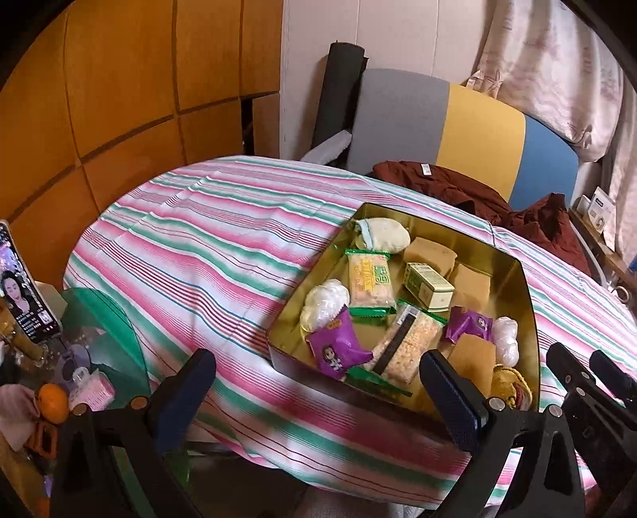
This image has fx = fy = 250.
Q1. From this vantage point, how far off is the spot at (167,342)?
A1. 22.9 cm

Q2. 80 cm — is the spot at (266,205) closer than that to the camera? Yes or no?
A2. yes

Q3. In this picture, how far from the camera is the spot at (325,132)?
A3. 101.8 cm

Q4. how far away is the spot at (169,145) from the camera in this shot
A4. 62.1 cm

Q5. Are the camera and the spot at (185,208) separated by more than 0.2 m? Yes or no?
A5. yes

